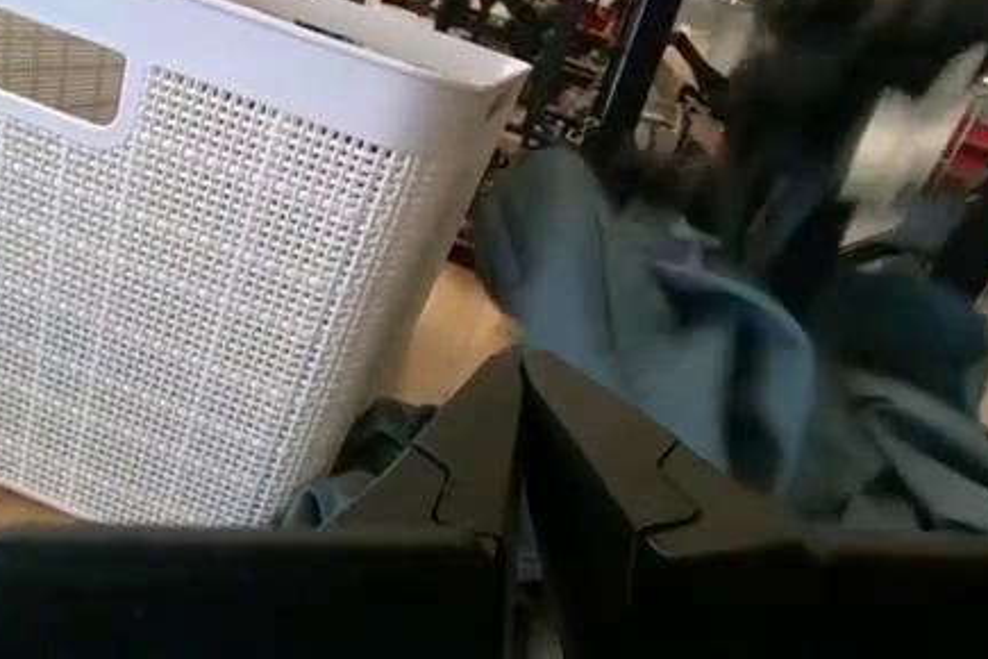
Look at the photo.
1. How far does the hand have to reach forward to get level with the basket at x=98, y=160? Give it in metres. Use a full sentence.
The basket at x=98, y=160 lies ahead of the gripper tips, along the gripper axis, by 0.121 metres.
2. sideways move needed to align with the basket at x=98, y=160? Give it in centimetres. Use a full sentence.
To be in line with the basket at x=98, y=160, the fingertips should slide 11.5 centimetres left.
